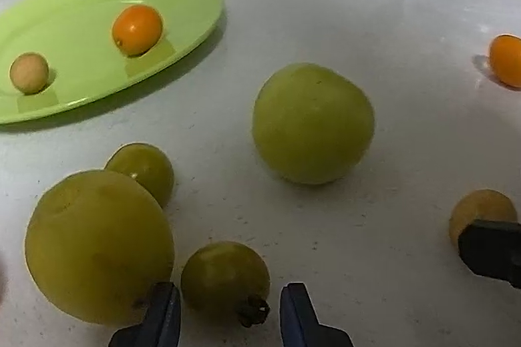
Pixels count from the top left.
At a constant speed, which of the small brownish-yellow fruit at (31,67) or the green fruit at (313,121) would the camera reach later if heading straight for it?
a) the green fruit
b) the small brownish-yellow fruit
b) the small brownish-yellow fruit
A speaker who always confuses left and right asks for 'the left one' of the small brownish-yellow fruit at (31,67) and the green fruit at (313,121) in this picture. Which do they actually want, the small brownish-yellow fruit at (31,67) or the green fruit at (313,121)?
a) the small brownish-yellow fruit
b) the green fruit
b) the green fruit
Measured horizontally, which is nearer the right border of the photo: the green fruit at (313,121) or the small brownish-yellow fruit at (31,67)?
a) the green fruit
b) the small brownish-yellow fruit
a) the green fruit
